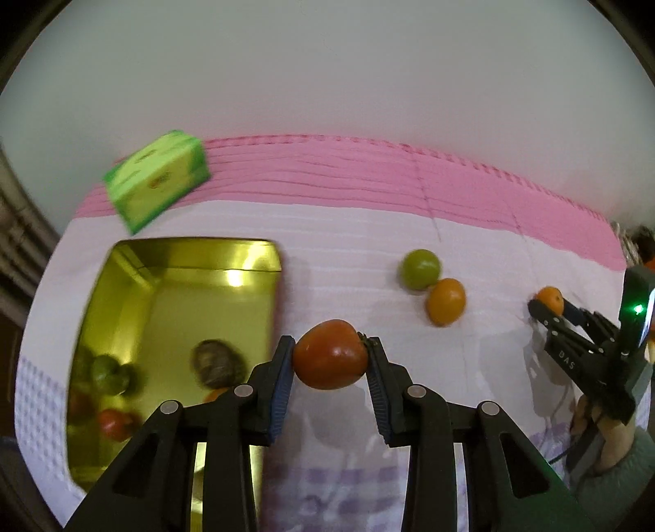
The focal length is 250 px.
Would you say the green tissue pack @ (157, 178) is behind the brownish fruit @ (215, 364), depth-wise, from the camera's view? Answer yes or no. yes
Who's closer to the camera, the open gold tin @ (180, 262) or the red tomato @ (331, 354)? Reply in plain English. the red tomato
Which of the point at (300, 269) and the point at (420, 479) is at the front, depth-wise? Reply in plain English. It looks like the point at (420, 479) is nearer.
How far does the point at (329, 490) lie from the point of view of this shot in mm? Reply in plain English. The point at (329, 490) sits about 132 millimetres away.
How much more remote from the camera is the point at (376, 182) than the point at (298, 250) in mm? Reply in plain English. 56 millimetres, approximately.
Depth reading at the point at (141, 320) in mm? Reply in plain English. Around 188 millimetres.
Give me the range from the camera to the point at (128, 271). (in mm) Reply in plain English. 198 millimetres or so.
